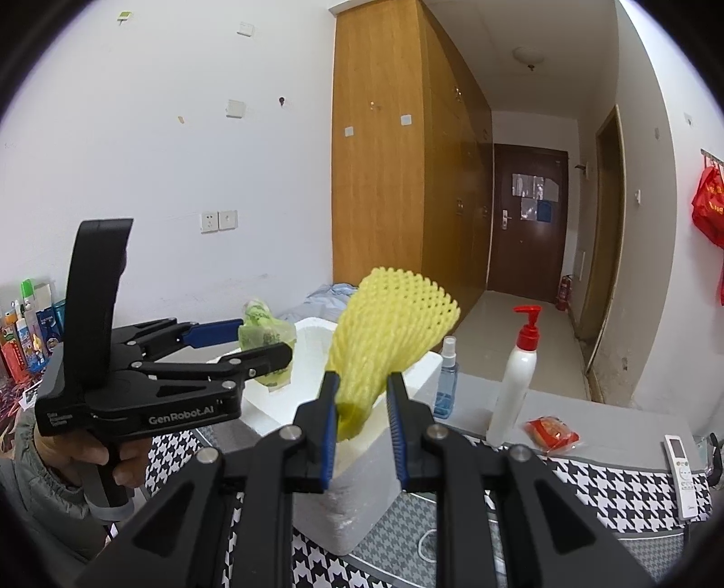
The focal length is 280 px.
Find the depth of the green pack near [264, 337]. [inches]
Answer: 7.1 inches
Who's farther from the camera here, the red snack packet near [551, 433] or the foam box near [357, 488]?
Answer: the red snack packet
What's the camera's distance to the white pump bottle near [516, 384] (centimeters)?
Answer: 28.7 centimeters
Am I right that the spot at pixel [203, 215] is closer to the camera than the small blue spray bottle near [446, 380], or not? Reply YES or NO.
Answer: NO
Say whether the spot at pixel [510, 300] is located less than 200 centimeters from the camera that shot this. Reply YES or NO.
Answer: NO
